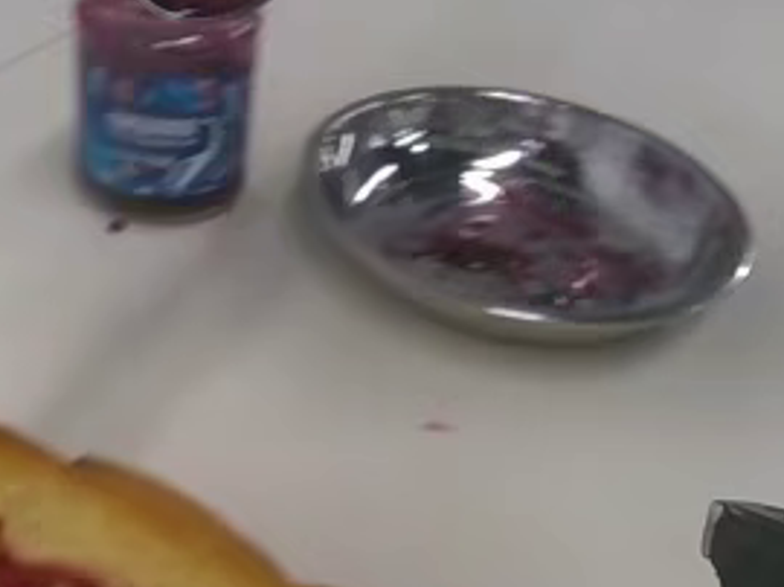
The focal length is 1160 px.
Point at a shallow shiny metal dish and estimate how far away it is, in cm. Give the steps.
Position in the image: (532, 207)
Endpoints: (309, 216), (744, 216)
Span in the image = 744 − 309 = 435 px
Physical span ≈ 13.5 cm
Distance from the camera = focal length × physical span ÷ span in the image = 1160 × 13.5 ÷ 435 = 36.0 cm
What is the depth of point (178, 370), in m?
0.318
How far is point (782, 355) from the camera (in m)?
0.346
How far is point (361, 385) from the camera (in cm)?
31.9
